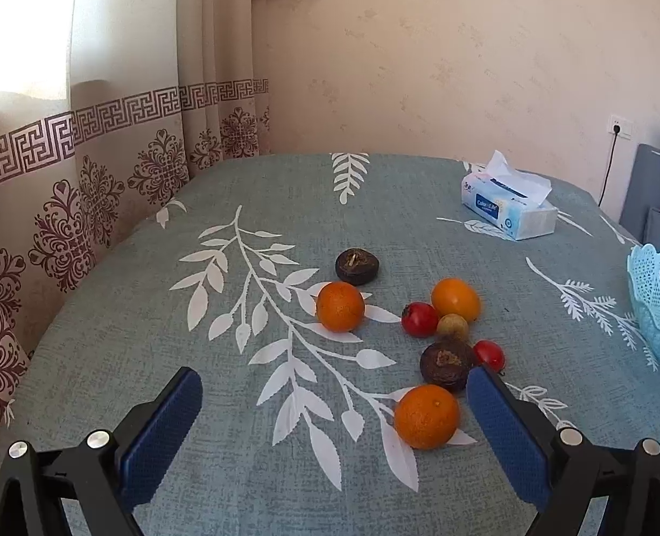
Question: Find the difference in distance from the camera, the point at 532,270 versus the table at 241,527. I need it in centimetres.
Answer: 19.7 cm

Question: dist the point at 580,284 to the small red fruits at 420,318? I need it in centimetres.
Answer: 22.8 cm

Question: Please report the distance between the lens and the small red fruits at 420,318. I need it in centimetres.
Answer: 24.5 cm

